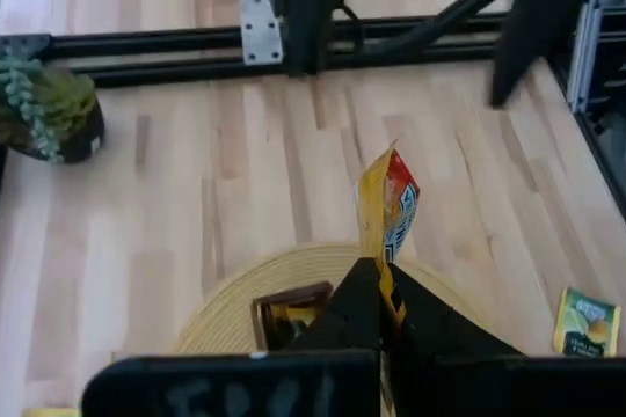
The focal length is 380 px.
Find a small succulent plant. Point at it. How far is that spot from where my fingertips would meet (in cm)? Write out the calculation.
Where the fingertips would meet: pixel (382, 277), depth ≈ 11.0 cm
Small succulent plant: pixel (34, 100), depth ≈ 36.4 cm
Forward = object depth − fingertip depth = 36.4 − 11.0 = 25.4 cm
Right of the fingertips ≈ -31.7 cm
Down from the fingertips ≈ -12.9 cm
Distance = √(forward² + right² + down²) = √(25.4² + (-31.7)² + (-12.9)²) = 42.6 cm
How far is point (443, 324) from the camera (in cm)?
6.8
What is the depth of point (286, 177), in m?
0.449
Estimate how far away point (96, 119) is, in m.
0.410
